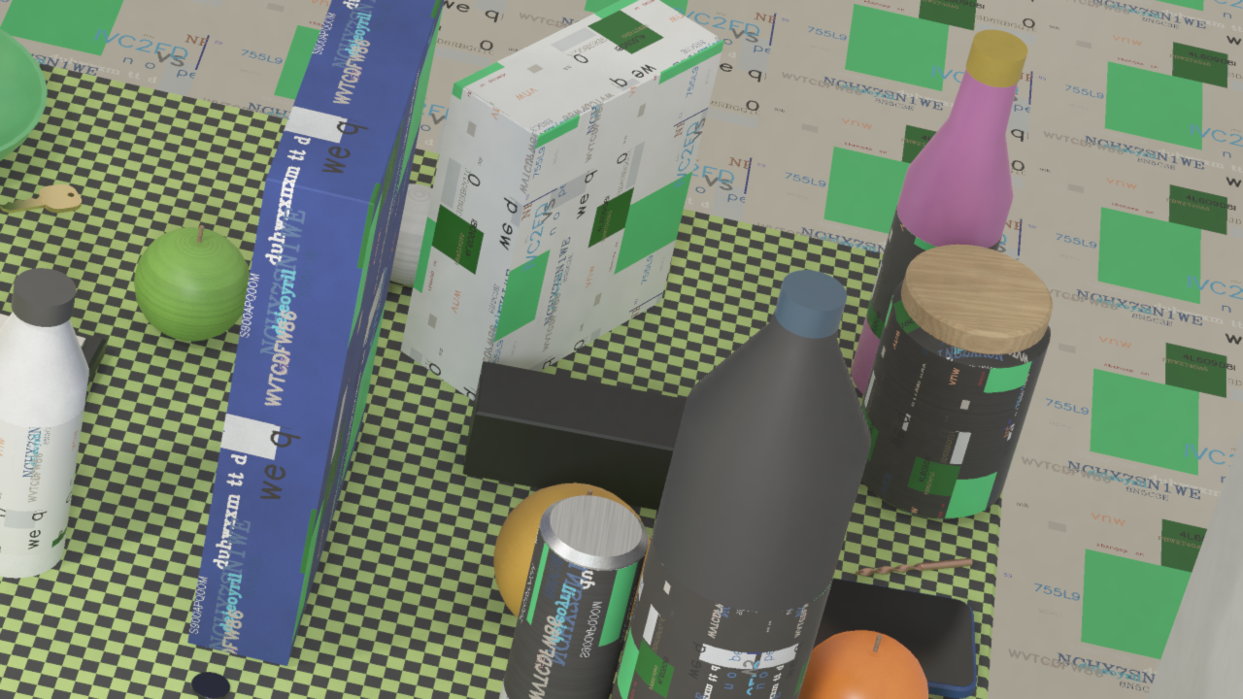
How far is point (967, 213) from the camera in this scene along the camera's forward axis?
2.280 meters

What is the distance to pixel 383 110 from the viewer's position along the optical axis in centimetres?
198.9

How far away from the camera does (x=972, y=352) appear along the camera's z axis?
7.291 feet

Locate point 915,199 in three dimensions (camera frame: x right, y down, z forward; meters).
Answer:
(0.160, -0.082, 2.290)

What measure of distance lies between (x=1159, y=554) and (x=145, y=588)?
1399 millimetres

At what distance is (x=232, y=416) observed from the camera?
2012mm

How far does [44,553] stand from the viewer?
2.113 m

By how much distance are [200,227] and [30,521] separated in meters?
0.235

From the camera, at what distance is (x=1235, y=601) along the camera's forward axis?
7.987ft

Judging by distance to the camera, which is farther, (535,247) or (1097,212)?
(1097,212)

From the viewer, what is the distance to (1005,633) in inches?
127.60

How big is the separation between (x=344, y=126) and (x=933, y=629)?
0.451m

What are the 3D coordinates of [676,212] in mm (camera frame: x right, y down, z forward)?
(31, -77, 2357)

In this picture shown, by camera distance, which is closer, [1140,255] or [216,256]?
[216,256]

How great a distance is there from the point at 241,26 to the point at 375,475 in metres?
1.524

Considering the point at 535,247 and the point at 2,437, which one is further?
the point at 535,247

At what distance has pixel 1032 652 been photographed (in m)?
3.229
